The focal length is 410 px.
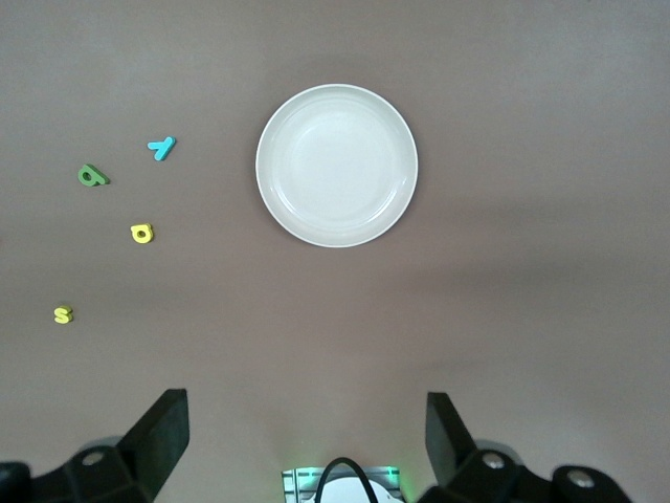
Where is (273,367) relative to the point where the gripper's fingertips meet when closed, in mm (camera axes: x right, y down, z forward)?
(-86, 113, 449)

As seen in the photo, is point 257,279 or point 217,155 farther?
point 257,279

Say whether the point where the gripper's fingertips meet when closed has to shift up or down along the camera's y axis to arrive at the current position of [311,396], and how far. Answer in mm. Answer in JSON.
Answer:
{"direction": "down", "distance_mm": 163}

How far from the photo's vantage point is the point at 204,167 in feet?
1.707

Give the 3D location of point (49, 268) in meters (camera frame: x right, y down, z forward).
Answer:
(-0.405, 0.022, 0.564)

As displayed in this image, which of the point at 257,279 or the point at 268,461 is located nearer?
the point at 257,279

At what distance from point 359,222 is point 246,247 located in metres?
0.158

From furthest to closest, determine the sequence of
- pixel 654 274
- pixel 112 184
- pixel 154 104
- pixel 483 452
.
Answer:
pixel 654 274 → pixel 112 184 → pixel 154 104 → pixel 483 452

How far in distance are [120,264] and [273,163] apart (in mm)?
261

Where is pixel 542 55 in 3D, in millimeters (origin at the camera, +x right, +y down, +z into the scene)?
(244, -235, 477)

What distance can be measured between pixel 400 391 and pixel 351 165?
0.352 meters

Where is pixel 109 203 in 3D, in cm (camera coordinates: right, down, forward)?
(-30.4, -6.6, 53.5)

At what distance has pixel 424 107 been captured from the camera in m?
0.496

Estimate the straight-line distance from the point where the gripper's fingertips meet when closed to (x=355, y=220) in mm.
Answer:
386

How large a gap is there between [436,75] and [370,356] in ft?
1.291

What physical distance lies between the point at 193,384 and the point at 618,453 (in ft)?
2.285

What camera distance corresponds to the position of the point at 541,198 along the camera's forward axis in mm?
530

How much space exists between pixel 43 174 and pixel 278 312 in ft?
1.177

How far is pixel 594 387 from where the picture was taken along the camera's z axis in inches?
24.39

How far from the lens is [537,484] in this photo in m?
0.102

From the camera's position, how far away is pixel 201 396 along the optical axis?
2.067ft

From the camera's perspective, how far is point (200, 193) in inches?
20.89

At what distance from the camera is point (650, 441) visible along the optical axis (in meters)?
0.651

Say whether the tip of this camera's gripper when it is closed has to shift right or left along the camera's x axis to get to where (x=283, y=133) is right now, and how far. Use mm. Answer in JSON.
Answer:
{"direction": "left", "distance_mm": 56}

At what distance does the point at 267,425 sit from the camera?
64.7 centimetres

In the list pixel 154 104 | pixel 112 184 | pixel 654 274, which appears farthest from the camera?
pixel 654 274
